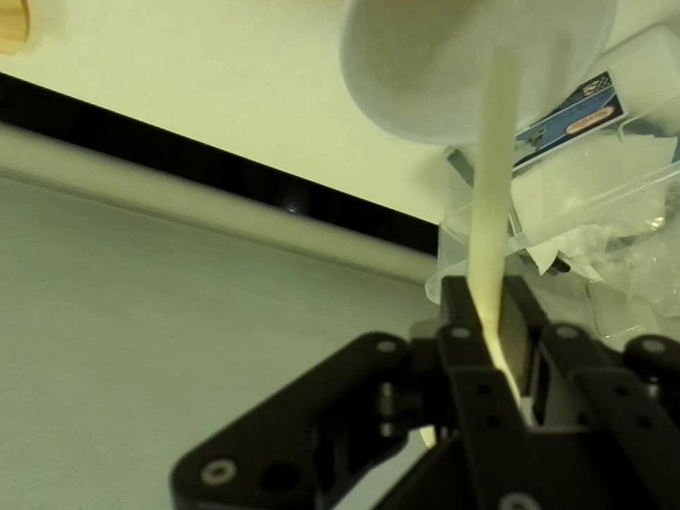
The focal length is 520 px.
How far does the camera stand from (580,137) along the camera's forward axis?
0.285m

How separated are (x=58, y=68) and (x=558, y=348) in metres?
0.309

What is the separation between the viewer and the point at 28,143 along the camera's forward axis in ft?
1.224

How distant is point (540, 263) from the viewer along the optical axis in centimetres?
45.4

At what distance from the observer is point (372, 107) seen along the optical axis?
0.196m

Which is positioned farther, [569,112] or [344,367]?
[569,112]

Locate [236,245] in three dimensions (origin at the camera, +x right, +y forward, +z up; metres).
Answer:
(-0.084, 0.438, 0.008)

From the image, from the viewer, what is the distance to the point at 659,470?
71 mm

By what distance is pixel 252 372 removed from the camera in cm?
38.5

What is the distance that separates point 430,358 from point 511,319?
3.9 cm

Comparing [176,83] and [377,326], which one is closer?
[176,83]

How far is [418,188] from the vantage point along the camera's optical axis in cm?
39.9

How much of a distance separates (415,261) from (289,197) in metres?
0.147

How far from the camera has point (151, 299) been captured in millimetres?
376

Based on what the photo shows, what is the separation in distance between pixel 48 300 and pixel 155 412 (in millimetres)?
96

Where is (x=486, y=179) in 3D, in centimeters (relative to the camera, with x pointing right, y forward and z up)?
(4.7, 16.3, 2.4)

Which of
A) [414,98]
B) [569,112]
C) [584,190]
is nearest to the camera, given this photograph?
[414,98]

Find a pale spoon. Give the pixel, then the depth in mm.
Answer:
[489,220], 166 mm
